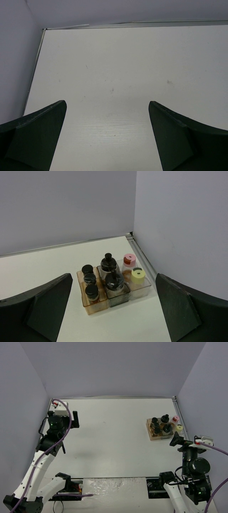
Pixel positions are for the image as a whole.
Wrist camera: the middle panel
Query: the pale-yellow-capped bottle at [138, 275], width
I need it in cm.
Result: 4.6 centimetres.
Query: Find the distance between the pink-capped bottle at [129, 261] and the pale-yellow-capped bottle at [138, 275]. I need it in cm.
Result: 7.3 centimetres.
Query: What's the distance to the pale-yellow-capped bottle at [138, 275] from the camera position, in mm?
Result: 460 millimetres.
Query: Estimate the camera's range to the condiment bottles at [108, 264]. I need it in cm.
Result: 50.0 centimetres.
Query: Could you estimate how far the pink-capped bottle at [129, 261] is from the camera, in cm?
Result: 51.2 centimetres.
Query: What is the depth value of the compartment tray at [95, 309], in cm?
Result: 47.4 centimetres.
